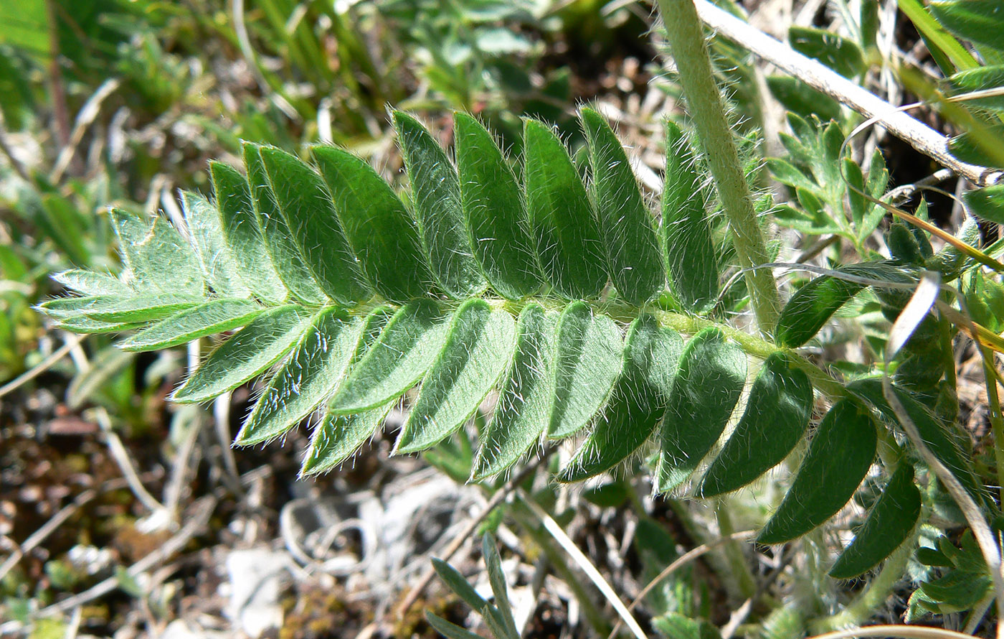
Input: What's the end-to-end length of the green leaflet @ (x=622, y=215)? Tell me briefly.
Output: I make the green leaflet @ (x=622, y=215) about 0.013 metres.
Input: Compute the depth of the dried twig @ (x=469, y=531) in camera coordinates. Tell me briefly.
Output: Around 0.092 metres.
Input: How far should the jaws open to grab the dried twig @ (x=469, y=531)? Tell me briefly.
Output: Looks like 0.001 metres.
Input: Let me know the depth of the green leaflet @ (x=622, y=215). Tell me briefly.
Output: About 0.066 metres.
